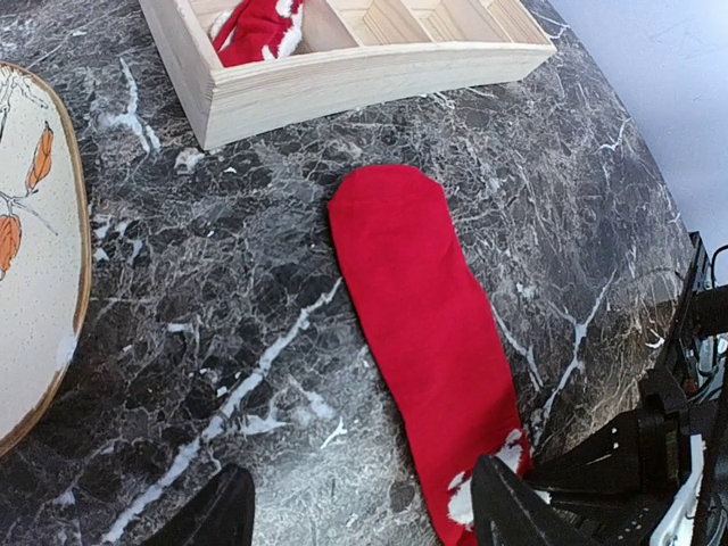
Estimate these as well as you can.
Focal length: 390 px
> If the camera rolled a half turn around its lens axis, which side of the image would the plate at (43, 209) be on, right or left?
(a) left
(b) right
(b)
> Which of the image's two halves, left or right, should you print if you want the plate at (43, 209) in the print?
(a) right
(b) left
(b)
